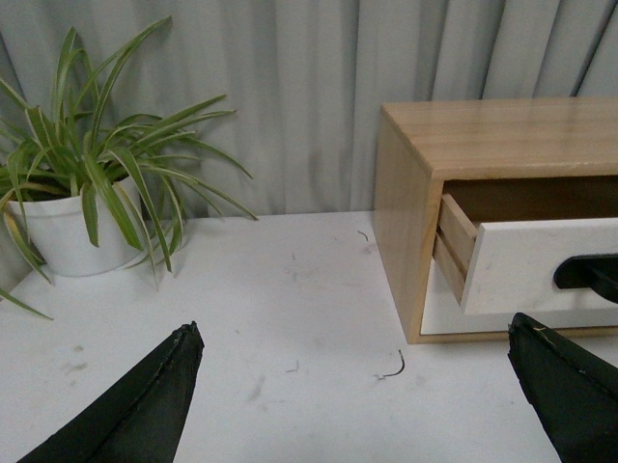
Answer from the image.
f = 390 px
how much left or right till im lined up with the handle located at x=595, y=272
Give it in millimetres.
right 192 mm

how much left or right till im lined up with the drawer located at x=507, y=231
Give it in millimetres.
right 126 mm

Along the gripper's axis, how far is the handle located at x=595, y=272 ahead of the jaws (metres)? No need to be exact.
0.14 m

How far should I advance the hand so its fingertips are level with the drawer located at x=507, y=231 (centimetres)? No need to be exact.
15 cm

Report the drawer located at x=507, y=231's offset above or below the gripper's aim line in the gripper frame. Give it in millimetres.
down 57 mm

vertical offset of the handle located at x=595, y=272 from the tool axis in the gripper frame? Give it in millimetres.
down 86 mm

